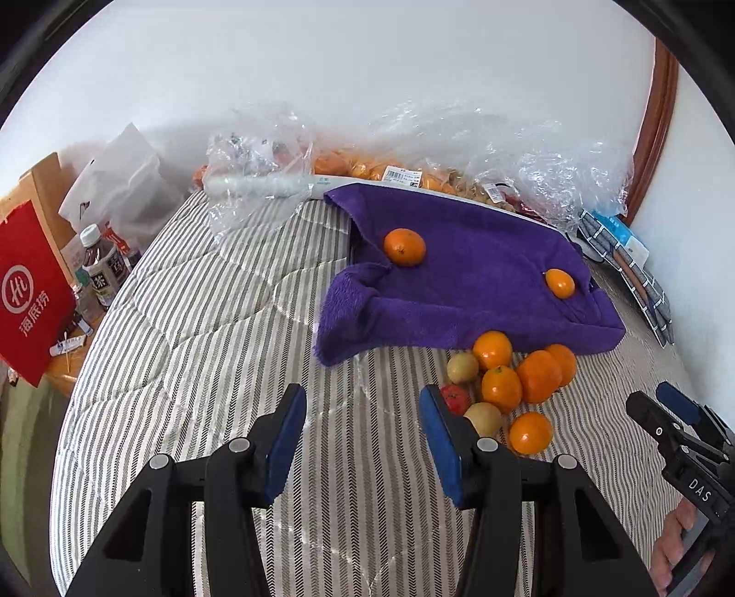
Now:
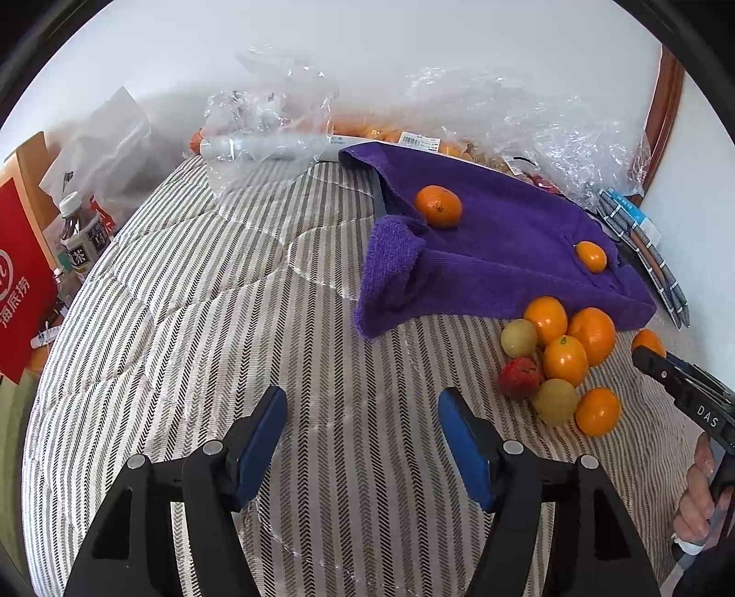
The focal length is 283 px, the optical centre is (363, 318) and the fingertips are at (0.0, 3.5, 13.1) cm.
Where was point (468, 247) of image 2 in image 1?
[427, 285]
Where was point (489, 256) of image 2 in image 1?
[444, 294]
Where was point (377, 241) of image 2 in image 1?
[333, 292]
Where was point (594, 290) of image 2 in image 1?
[555, 319]
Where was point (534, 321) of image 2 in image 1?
[478, 353]
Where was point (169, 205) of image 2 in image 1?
[178, 242]
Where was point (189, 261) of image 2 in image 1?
[196, 297]
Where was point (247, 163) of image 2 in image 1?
[243, 210]
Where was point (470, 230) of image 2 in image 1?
[433, 267]
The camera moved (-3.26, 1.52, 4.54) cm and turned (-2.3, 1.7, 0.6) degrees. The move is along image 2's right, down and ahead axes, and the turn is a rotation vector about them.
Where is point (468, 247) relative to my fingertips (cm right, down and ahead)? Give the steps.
Match in image 1: (427, 285)
Lens distortion: too large to triangulate
Depth ≈ 21.6 cm
Right of the camera ≈ 8.7 cm
Down from the camera ≈ -5.9 cm
Offset = (right, down, depth) - fingertips = (8.7, -5.9, 21.6) - (0.0, 3.5, 13.1) = (8.7, -9.4, 8.5) cm
Between the fingers? no
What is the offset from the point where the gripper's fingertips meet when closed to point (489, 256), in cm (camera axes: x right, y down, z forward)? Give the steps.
Match in image 1: (444, 294)
Lens distortion: too large to triangulate
Depth ≈ 21.5 cm
Right of the camera ≈ 10.5 cm
Down from the camera ≈ -5.1 cm
Offset = (right, down, depth) - fingertips = (10.5, -5.1, 21.5) - (0.0, 3.5, 13.1) = (10.5, -8.6, 8.4) cm
Between the fingers? no
